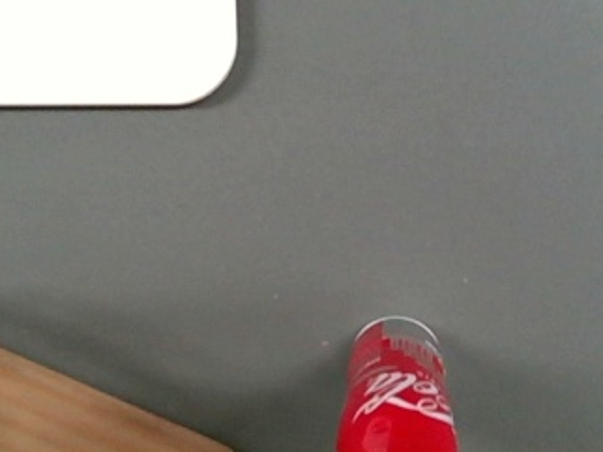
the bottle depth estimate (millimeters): 284
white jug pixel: No white jug visible
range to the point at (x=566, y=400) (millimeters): 407
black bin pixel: Not in view
